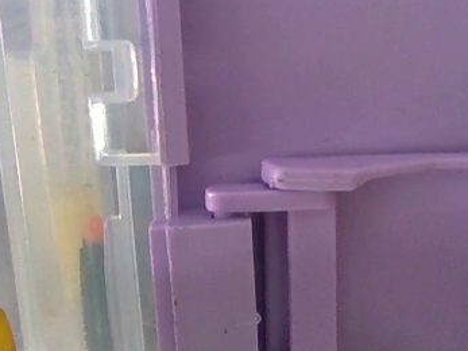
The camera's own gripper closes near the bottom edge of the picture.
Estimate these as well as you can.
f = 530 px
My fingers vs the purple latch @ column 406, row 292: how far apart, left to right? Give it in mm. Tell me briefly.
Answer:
Looks like 22 mm to the right.
